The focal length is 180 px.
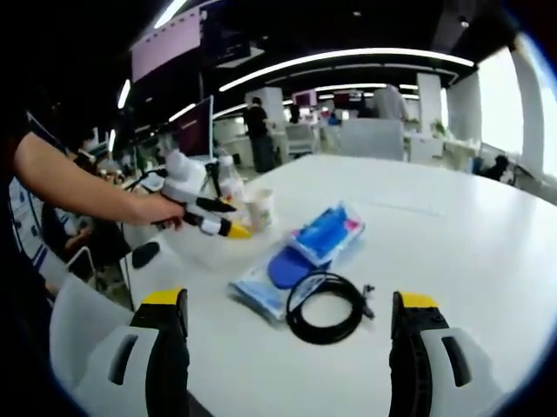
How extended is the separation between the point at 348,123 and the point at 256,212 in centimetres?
113.5

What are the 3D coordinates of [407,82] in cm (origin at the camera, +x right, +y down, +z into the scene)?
(369.5, -396.5, 366.5)

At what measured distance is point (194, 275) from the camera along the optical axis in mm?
317

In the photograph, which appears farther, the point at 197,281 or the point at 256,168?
the point at 256,168

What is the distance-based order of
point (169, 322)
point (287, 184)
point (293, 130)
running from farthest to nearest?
point (293, 130), point (287, 184), point (169, 322)

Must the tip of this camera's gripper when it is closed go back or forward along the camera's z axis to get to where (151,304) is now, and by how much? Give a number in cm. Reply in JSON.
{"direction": "back", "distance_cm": 5.4}

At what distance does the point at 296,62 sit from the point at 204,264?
4743 millimetres

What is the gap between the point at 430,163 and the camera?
2.266 metres

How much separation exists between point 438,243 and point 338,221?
23.3 cm

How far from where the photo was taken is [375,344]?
165mm

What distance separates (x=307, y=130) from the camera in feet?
9.447

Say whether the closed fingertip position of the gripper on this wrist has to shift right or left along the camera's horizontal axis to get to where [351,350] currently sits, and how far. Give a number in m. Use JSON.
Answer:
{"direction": "right", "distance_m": 0.067}

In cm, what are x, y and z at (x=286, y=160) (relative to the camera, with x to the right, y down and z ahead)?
(-0.1, -106.1, 372.8)

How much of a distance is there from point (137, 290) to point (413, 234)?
2.012 ft

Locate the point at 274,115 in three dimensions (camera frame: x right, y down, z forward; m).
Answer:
(-0.365, -2.879, 4.973)

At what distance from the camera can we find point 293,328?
0.206 m

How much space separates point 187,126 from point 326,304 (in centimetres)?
84.0

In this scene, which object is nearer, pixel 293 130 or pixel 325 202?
pixel 325 202

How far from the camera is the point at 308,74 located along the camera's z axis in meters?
4.594

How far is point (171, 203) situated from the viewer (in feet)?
0.844

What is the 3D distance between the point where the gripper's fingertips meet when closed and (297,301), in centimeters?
12.7

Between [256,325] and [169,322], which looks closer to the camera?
[169,322]

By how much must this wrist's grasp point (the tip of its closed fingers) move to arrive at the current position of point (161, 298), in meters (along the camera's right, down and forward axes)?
(-0.085, -0.004, -0.047)

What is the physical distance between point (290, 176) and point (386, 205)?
444 mm

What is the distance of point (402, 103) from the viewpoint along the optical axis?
6.038 feet

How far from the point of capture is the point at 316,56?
3.008 m

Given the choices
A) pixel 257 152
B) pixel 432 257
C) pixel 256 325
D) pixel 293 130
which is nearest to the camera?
pixel 256 325
